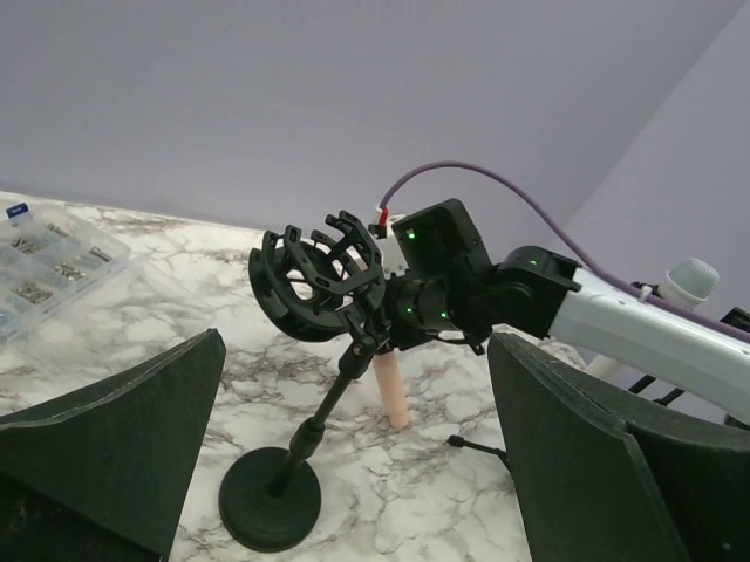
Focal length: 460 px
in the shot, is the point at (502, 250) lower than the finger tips No.
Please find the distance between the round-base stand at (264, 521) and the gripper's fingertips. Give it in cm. It's 39.6 centimetres.
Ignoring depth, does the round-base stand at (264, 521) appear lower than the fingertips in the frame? Yes.
